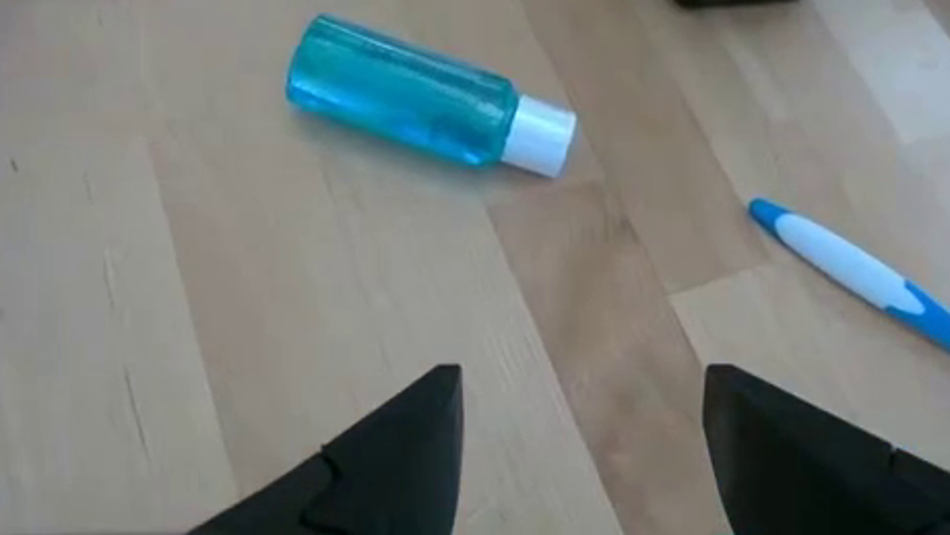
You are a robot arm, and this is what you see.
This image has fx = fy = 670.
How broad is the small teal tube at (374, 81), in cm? 3.1cm.
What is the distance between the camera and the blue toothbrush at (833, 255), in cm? 23.9cm.
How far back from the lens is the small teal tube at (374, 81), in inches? 8.2in.
